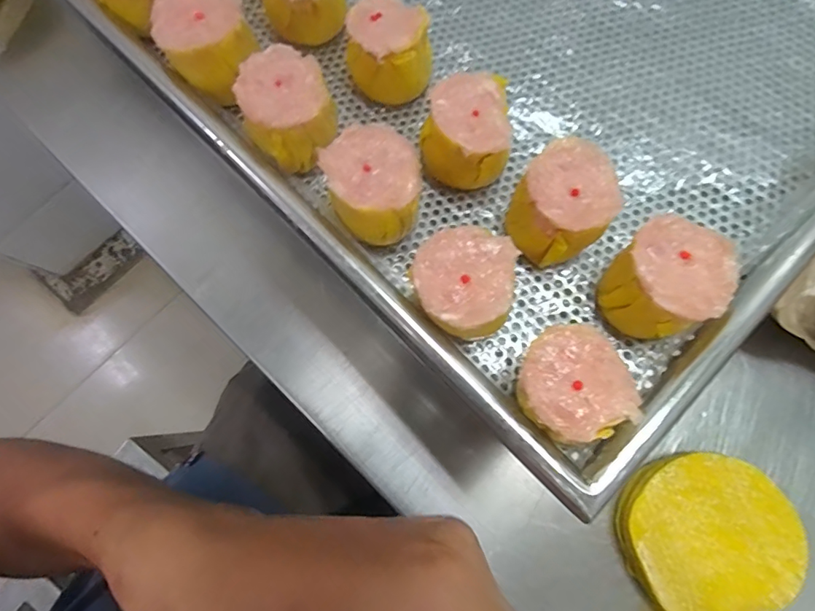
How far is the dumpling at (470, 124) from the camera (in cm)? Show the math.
Edges: (465, 72), (465, 190)
True size ≈ 4.8 cm
Apparent size = 190 - 72 = 118 px
Focal length ≈ 480 px
Depth = focal length * true size / apparent size = 480 * 4.8 / 118 = 19.5 cm
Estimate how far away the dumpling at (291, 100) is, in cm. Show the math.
Edges: (261, 50), (309, 171)
True size ≈ 5.2 cm
Apparent size = sqrt((309 - 261)^2 + (171 - 50)^2) = 130 px
Depth = focal length * true size / apparent size = 480 * 5.2 / 130 = 19.2 cm
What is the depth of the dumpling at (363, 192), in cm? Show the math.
Edges: (371, 123), (371, 245)
True size ≈ 4.7 cm
Apparent size = 245 - 123 = 122 px
Depth = focal length * true size / apparent size = 480 * 4.7 / 122 = 18.5 cm
